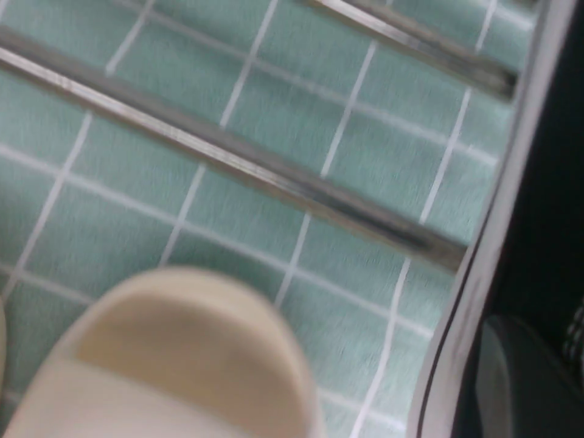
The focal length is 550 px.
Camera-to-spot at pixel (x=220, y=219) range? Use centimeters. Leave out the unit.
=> 21.1
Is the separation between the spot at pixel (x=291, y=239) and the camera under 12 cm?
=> no
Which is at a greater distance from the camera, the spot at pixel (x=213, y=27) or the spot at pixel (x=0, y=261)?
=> spot at pixel (x=213, y=27)
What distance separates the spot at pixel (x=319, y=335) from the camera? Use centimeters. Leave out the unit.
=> 20.7
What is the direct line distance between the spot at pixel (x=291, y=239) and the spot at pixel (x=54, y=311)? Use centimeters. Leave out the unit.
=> 8.9
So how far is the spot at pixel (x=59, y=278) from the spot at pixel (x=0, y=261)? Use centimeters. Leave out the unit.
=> 2.1
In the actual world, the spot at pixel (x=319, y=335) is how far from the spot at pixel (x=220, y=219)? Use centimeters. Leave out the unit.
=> 5.8
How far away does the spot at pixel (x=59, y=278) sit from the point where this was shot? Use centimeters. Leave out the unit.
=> 19.8
